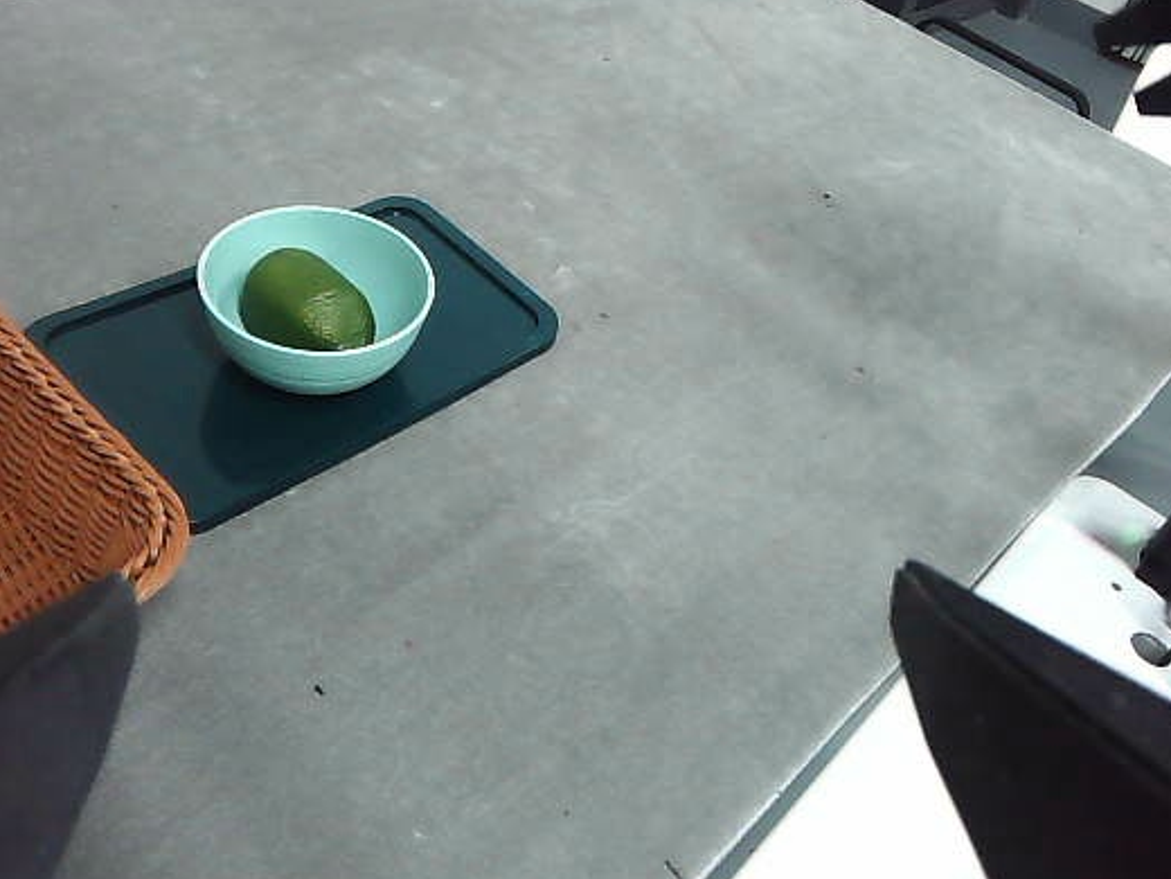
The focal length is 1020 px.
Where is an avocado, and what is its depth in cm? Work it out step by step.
Position in the image: (300, 303)
Endpoints: (246, 282), (375, 324)
Size in the image = √((375 - 246)² + (324 - 282)²) = 136 px
Physical size ≈ 7.2 cm
Distance = focal length × physical size / size in the image = 1020 × 7.2 / 136 = 54.0 cm
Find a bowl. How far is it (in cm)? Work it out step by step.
Position in the image: (374, 258)
Endpoints: (203, 299), (431, 299)
Size in the image = 431 - 203 = 228 px
Physical size ≈ 12.0 cm
Distance = focal length × physical size / size in the image = 1020 × 12.0 / 228 = 53.7 cm
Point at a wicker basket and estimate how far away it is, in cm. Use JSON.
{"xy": [23, 496], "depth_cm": 45.7}
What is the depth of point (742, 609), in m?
0.499
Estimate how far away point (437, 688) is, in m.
0.440
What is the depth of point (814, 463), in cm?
58.2
